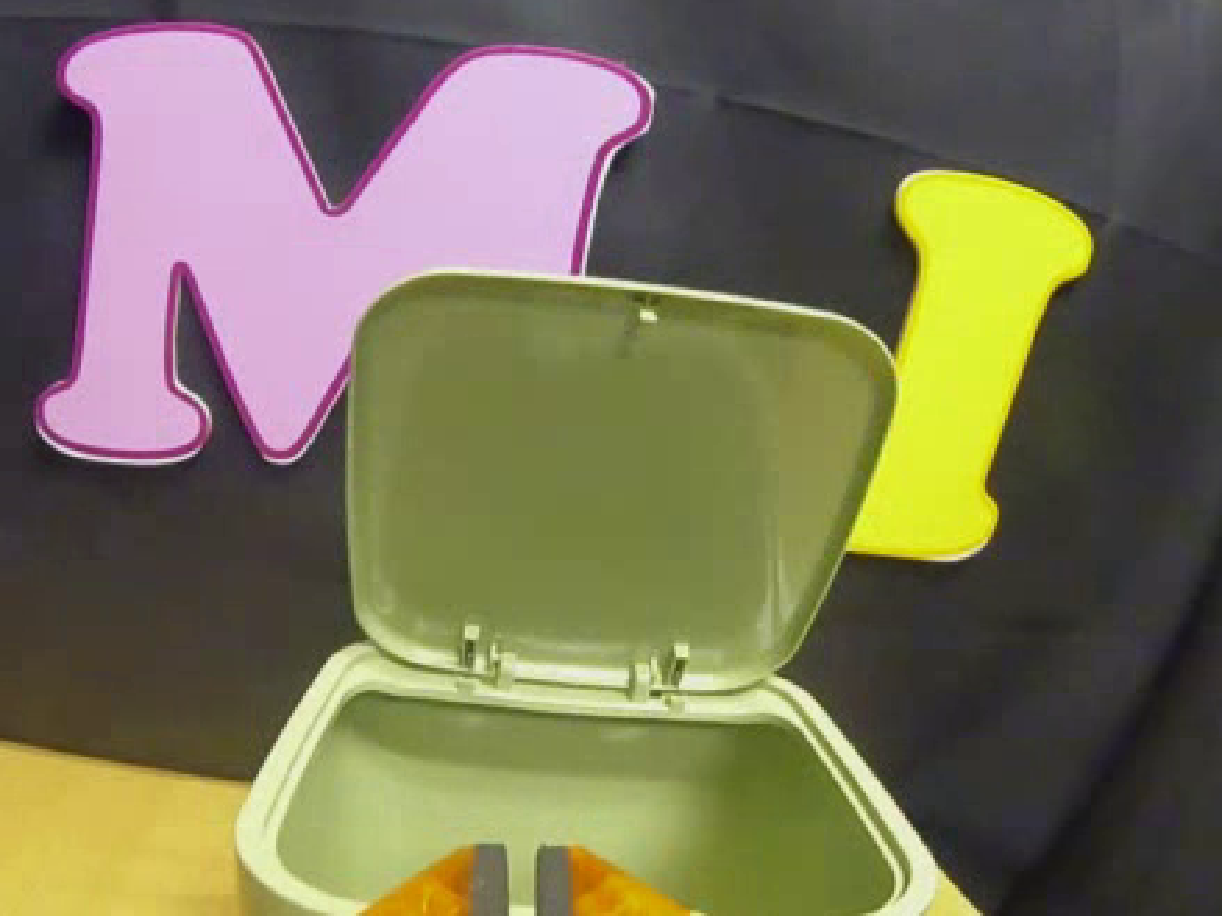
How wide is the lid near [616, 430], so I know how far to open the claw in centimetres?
18.6
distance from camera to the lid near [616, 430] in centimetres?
30.2
